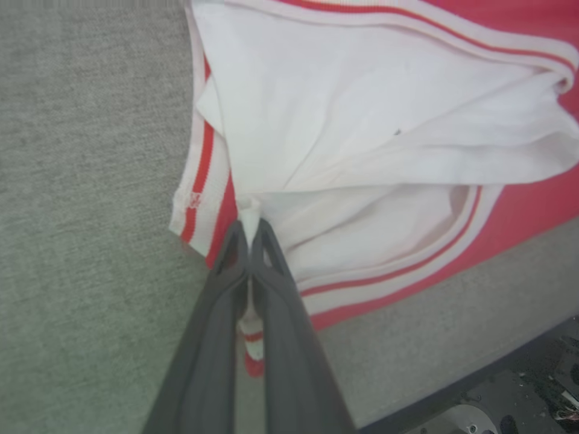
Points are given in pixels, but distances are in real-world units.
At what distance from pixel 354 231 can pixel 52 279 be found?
0.361 feet

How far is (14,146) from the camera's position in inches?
3.57

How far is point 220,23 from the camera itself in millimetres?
109

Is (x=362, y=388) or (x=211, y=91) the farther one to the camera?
(x=362, y=388)

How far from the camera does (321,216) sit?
11.6cm

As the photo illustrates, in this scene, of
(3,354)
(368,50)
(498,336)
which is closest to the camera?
(3,354)

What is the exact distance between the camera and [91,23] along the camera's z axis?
10.1 cm

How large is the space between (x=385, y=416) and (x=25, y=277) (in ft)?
0.498

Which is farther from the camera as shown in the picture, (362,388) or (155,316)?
(362,388)

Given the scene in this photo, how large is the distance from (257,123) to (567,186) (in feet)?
0.535

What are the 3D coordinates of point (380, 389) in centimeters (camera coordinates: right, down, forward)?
(3.9, 7.4, 13.0)

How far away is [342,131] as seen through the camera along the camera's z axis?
0.120 metres

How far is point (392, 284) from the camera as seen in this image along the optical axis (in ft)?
0.415

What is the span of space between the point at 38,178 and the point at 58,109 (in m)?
0.026

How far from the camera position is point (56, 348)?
9.2cm

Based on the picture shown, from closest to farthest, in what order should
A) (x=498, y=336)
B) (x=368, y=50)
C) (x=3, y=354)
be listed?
(x=3, y=354) < (x=368, y=50) < (x=498, y=336)

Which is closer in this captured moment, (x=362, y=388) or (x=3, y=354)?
(x=3, y=354)

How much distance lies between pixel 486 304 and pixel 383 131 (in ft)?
0.314

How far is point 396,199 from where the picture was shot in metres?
0.124

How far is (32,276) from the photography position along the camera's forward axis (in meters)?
0.090

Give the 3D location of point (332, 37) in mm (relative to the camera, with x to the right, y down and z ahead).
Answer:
(18, -74, 120)

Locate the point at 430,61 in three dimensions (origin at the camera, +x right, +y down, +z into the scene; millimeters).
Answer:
(61, -68, 130)

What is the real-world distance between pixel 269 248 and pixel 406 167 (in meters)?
0.066
